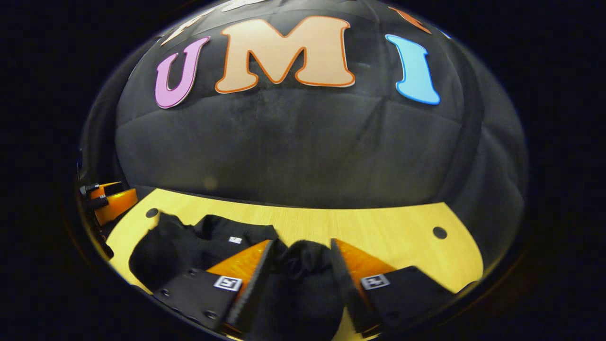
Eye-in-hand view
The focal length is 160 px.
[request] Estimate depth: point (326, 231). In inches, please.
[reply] 13.1 inches.
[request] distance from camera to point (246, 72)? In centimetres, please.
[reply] 27.1 centimetres.
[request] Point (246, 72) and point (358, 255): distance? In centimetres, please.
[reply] 45.0 centimetres.
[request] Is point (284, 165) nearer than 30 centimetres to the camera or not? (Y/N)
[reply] N.
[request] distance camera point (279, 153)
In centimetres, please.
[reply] 38.6 centimetres.
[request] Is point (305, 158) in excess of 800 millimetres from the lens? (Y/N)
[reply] N.
